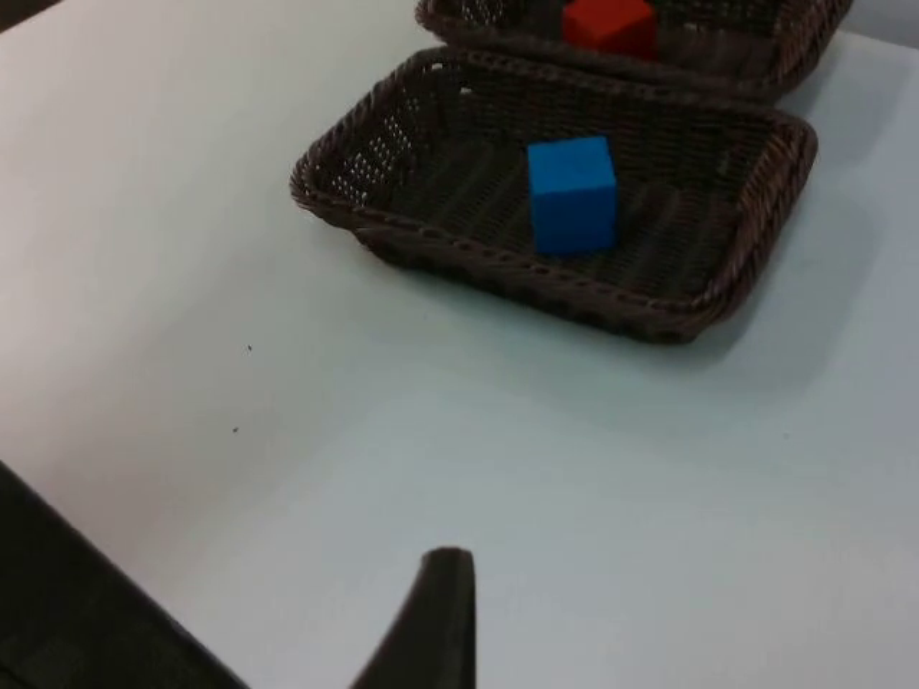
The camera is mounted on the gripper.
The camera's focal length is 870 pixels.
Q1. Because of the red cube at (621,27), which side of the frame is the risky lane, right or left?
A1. Right

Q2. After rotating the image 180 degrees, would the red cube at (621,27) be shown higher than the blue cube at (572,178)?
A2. No

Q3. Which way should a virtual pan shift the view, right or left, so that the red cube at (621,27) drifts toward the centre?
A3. Right

